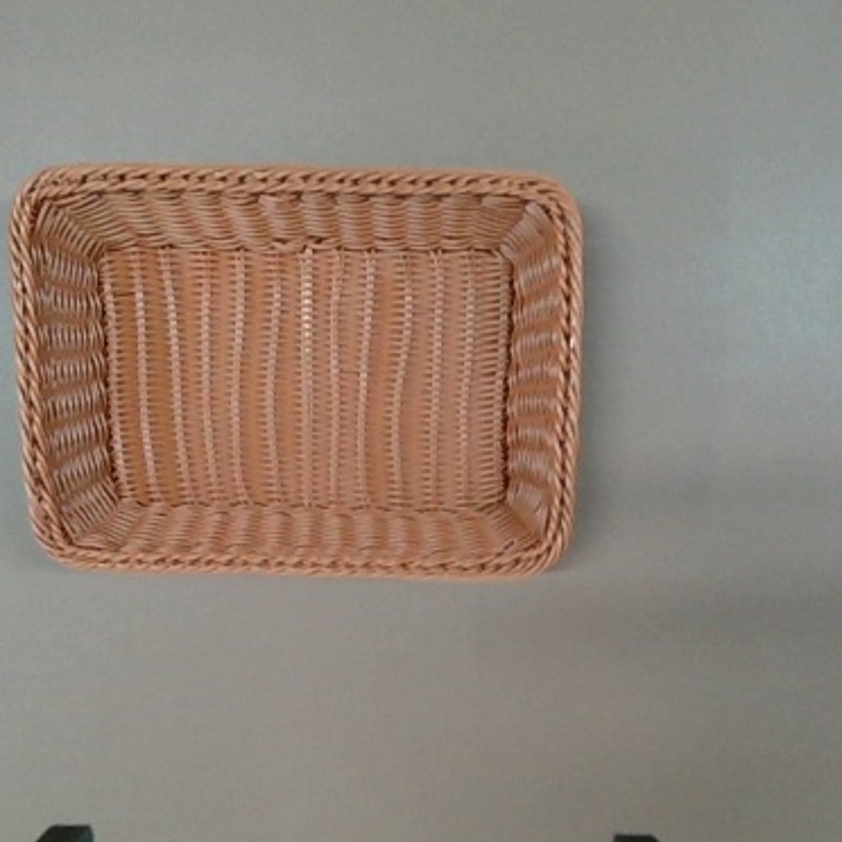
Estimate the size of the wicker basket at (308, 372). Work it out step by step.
Actual span ≈ 34.7 cm
Opposite edges: (18, 364), (579, 377)
Span in pixels = √((579 - 18)² + (377 - 364)²) = 561 px
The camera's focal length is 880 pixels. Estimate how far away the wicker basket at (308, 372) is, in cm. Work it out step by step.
Distance = focal length · actual span / span in pixels = 880 · 34.7 / 561 = 54.4 cm
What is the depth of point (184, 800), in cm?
65.8
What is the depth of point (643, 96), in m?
0.57
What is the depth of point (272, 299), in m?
0.59
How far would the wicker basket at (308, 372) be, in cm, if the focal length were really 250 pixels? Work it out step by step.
Distance = focal length · actual span / span in pixels = 250 · 34.7 / 561 = 15.5 cm
